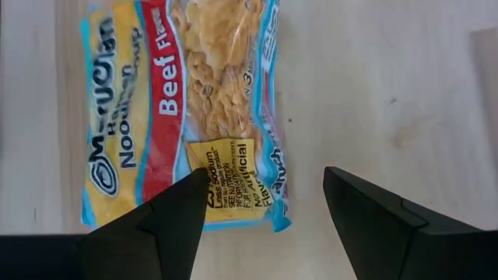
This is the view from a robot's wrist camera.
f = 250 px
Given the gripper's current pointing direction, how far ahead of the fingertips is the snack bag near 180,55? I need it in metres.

0.014 metres.

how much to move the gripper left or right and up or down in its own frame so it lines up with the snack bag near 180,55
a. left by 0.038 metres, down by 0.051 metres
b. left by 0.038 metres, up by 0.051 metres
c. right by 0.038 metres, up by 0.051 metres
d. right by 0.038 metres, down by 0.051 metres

b

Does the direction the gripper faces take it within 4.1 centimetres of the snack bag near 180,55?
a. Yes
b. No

b

